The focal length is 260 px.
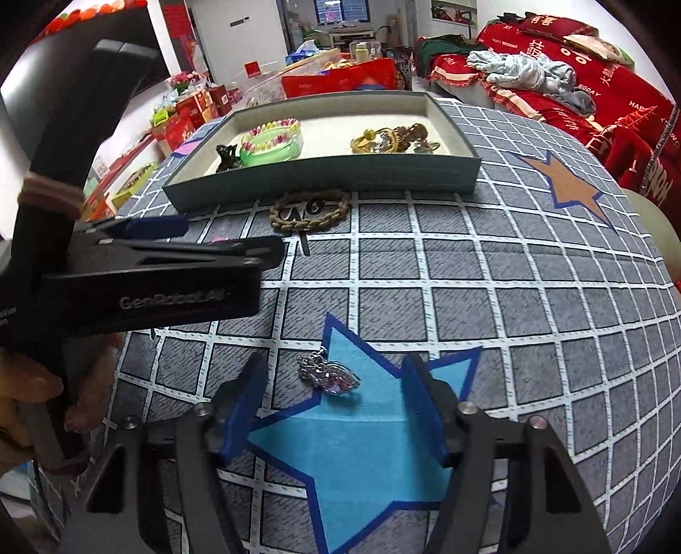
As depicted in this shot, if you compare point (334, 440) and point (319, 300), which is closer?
point (334, 440)

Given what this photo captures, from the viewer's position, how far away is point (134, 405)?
0.127 meters

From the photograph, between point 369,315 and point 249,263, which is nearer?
point 249,263

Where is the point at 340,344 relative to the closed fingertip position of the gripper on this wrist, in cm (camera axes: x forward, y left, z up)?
(0.9, -0.3, 0.8)

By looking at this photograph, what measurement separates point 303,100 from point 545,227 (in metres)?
0.343

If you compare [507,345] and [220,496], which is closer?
[220,496]

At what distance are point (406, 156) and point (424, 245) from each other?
71 mm

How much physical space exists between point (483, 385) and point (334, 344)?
83 mm

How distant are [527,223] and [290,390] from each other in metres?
0.216

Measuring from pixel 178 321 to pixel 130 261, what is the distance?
0.027 metres

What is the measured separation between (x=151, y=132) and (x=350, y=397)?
2530 mm

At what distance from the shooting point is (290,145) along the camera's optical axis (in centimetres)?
24.0

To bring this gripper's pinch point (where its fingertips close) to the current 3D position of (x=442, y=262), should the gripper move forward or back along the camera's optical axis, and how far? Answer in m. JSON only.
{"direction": "forward", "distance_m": 0.028}

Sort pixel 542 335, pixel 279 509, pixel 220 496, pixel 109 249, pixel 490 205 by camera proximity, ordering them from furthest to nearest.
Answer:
1. pixel 490 205
2. pixel 542 335
3. pixel 279 509
4. pixel 109 249
5. pixel 220 496

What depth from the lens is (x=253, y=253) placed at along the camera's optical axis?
118 millimetres

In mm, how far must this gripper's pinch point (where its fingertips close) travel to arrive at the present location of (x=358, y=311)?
34

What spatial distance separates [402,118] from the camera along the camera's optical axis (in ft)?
0.948

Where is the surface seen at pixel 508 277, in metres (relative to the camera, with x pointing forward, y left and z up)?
(0.145, -0.116, 0.009)

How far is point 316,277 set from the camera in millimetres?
164

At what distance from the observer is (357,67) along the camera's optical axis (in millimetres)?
553

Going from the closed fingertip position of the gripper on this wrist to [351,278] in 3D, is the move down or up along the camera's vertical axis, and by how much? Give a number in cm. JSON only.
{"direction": "up", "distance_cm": 4.4}

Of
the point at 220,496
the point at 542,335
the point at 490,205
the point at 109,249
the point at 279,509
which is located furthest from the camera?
the point at 490,205

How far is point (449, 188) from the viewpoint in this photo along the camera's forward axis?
7.51 inches

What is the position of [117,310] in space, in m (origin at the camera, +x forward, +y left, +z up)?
(0.063, 0.069, -0.006)

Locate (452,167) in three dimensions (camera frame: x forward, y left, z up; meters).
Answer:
(0.174, -0.093, 0.097)

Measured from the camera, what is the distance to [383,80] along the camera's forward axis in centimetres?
60.3

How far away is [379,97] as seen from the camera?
0.951ft
